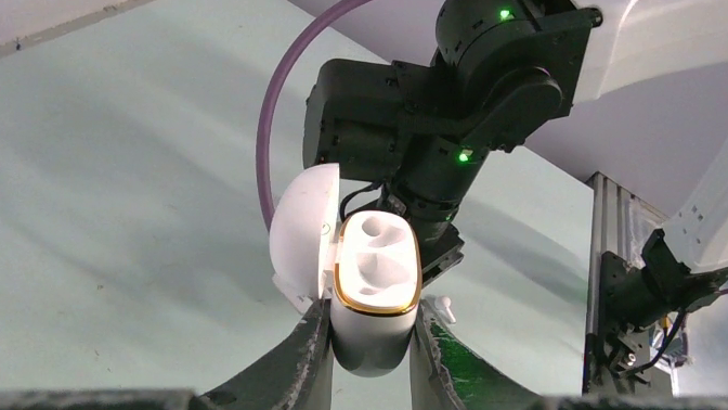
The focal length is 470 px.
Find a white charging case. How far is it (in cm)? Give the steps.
Pixel: (360, 269)
Opposite edges: (288, 188), (409, 337)
Apparent size = sqrt((409 - 288)^2 + (337 - 188)^2) = 192 px
True size: about 5.0 cm
Distance from the camera = focal length * true size / apparent size = 470 * 5.0 / 192 = 12.2 cm
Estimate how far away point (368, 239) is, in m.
0.125
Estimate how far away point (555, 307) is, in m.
0.575
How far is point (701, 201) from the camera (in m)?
0.449
